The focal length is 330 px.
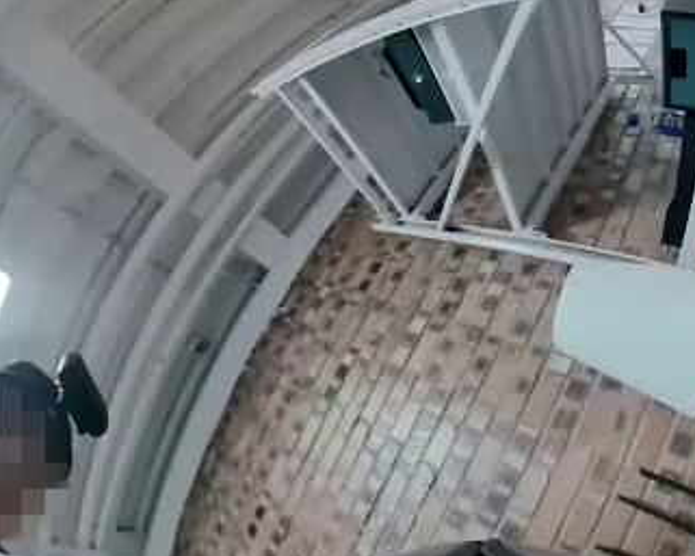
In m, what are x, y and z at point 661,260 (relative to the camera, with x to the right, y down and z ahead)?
(0.811, -0.111, 0.635)

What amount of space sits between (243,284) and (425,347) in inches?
64.52

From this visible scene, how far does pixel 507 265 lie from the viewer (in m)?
0.953

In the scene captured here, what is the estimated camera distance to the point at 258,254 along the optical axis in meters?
1.902

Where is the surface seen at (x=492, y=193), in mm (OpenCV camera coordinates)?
(519, -345, 1195)

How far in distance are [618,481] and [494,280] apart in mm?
678

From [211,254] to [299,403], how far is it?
91.3 centimetres

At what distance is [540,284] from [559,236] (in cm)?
18.9

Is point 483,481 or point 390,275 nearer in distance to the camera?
point 483,481

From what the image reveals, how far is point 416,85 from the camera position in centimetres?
79.4

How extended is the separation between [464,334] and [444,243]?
401mm

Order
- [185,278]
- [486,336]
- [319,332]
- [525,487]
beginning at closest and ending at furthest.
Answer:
1. [525,487]
2. [486,336]
3. [319,332]
4. [185,278]

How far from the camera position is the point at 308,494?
3.156 feet

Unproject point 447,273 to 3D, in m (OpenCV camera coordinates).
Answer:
(0.326, -0.023, 1.093)

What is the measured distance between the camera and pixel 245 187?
69.18 inches

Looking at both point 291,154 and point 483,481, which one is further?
point 291,154

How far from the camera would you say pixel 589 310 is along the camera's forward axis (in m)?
0.286

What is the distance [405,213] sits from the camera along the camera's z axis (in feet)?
4.207

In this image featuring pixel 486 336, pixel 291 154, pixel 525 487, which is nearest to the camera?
pixel 525 487

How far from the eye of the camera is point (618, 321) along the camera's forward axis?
0.843 ft

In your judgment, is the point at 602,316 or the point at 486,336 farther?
the point at 486,336

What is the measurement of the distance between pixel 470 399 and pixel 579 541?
1.486ft

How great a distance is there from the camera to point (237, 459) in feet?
4.279
